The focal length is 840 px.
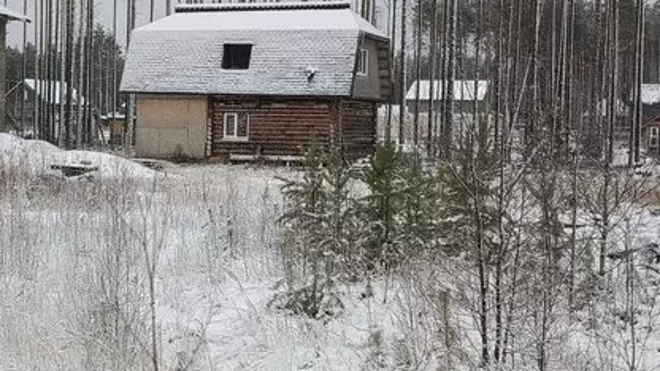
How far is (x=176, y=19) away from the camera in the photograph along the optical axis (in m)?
30.3

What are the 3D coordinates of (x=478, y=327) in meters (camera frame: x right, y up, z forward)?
(1.31, -1.28, 7.73)

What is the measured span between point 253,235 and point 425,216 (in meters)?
3.32

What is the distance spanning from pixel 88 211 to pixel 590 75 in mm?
8338

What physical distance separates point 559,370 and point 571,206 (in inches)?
64.5

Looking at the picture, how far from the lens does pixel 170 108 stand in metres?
28.8

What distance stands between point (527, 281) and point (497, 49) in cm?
212

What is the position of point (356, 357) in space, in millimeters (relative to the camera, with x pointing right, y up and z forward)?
(223, -1604, 7867)

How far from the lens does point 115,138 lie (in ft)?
121

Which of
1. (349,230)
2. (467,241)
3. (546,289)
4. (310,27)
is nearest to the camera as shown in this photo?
(546,289)

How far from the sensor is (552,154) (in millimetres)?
7686

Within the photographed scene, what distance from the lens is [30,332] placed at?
781 centimetres

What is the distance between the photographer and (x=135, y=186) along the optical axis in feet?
45.5

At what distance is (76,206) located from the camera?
1376 centimetres

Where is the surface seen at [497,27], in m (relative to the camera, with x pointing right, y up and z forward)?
(1.29, 1.24, 6.73)

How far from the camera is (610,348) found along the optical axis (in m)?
7.66

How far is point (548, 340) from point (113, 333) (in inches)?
149

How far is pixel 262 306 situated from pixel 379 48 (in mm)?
23141

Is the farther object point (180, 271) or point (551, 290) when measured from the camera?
point (180, 271)

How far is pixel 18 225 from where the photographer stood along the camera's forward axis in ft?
38.0

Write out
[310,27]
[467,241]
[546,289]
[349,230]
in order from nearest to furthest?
[546,289] < [467,241] < [349,230] < [310,27]

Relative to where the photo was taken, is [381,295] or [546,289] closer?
[546,289]
